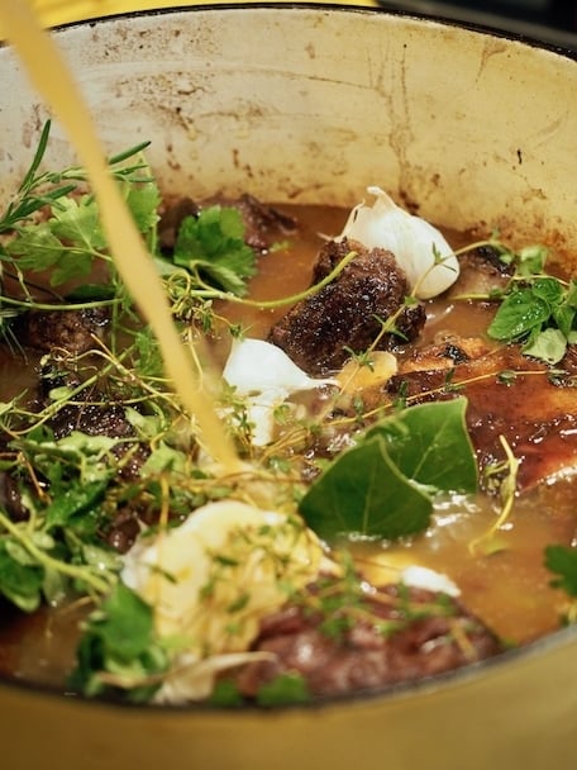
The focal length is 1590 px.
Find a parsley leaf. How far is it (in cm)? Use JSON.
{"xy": [217, 248], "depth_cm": 72.5}
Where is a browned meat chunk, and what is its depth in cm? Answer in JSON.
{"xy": [370, 643], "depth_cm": 50.5}
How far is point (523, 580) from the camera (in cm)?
57.6
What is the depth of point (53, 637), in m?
0.567
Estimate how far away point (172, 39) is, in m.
0.742
